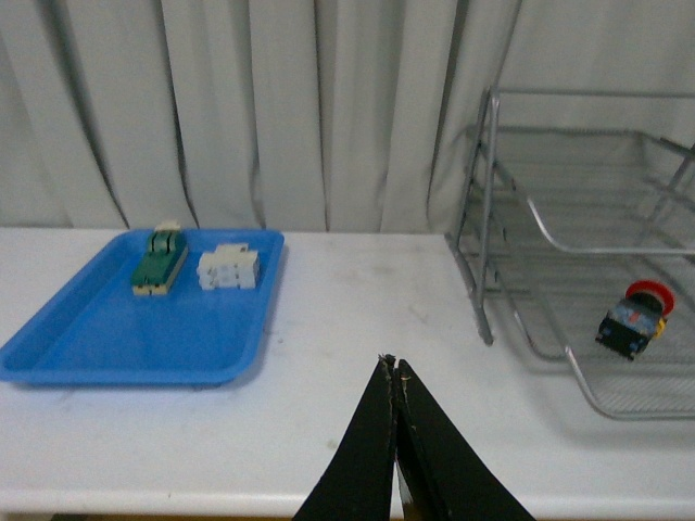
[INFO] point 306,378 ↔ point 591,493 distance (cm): 27.5
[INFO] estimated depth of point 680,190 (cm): 56.1
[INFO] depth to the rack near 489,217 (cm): 49.1
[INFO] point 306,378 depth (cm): 46.0
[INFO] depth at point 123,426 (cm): 40.4
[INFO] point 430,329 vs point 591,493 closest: point 591,493
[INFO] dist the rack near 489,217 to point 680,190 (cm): 28.7
